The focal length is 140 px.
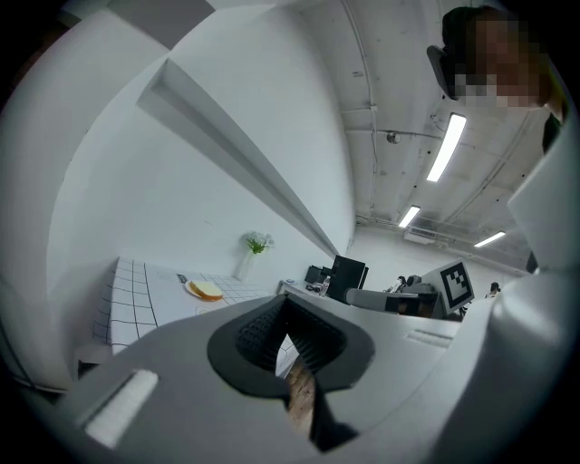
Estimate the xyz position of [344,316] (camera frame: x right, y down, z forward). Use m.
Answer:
(0.034, 0.052, 0.071)

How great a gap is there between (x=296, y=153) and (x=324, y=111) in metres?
0.76

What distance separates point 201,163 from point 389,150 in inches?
106.78

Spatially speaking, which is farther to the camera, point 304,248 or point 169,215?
point 304,248

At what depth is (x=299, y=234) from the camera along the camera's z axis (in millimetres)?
1503

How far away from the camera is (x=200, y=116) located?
459mm

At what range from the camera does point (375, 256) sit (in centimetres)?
411.5

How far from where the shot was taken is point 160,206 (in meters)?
0.45

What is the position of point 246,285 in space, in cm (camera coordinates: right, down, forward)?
(-26.7, 36.1, 83.4)

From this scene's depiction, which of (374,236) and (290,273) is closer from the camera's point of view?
(290,273)

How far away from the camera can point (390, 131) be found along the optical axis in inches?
56.97

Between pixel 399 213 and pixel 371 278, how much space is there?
2245mm

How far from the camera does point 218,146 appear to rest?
58.7 centimetres

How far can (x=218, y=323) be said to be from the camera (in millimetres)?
62

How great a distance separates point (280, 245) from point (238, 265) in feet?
1.50

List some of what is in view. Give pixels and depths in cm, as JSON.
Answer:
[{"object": "bread", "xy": [207, 291], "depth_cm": 48.4}]

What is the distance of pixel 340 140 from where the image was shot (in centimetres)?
160.7

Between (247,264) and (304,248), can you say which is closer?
(247,264)
